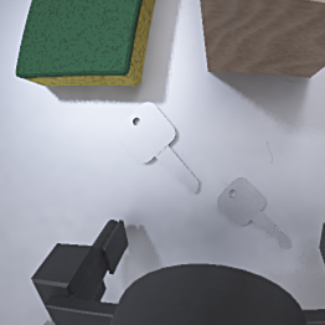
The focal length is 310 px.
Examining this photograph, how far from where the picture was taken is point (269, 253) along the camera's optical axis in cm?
14.4

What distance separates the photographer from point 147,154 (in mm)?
151

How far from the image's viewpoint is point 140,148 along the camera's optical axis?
0.496ft

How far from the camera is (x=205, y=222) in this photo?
0.491 feet

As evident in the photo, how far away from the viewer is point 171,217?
0.500 ft

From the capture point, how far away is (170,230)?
0.153m

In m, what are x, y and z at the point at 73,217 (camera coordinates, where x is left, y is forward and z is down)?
(0.049, 0.162, 0.028)

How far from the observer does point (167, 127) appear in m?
0.148

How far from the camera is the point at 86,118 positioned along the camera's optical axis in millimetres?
159

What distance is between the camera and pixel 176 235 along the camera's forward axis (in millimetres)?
152
